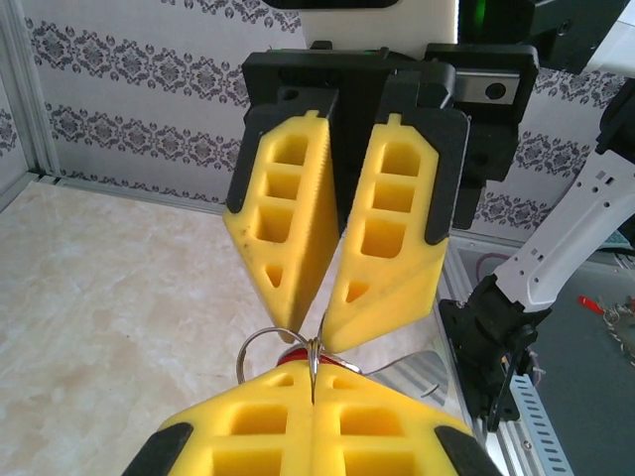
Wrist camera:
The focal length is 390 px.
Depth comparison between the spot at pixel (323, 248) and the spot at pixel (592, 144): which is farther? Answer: The spot at pixel (592, 144)
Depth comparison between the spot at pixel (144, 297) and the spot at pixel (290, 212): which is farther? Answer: The spot at pixel (144, 297)
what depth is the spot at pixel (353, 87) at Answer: 12.8 centimeters
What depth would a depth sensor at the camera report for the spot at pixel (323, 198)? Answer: 12.1 centimeters
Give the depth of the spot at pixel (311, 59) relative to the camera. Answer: 12.9 centimeters
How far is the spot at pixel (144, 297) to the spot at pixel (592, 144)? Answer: 80.8 centimeters
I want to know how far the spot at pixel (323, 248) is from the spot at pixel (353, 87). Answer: 5.4 centimeters
